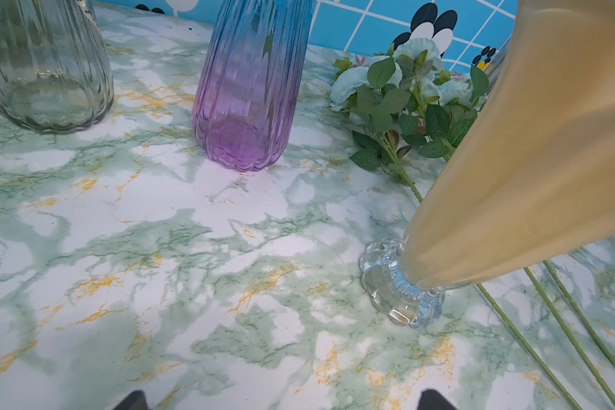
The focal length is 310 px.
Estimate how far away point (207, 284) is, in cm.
25.4
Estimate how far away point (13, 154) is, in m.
0.263
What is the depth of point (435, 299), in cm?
29.6
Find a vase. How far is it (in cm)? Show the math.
Location: (249, 82)
Edge pixels: (206, 56), (300, 78)
Size in pixels = sqrt((300 - 206)^2 + (78 - 56)^2) = 97 px
Physical size ≈ 8.9 cm
Depth = focal length * physical size / size in pixels = 310 * 8.9 / 97 = 28.4 cm
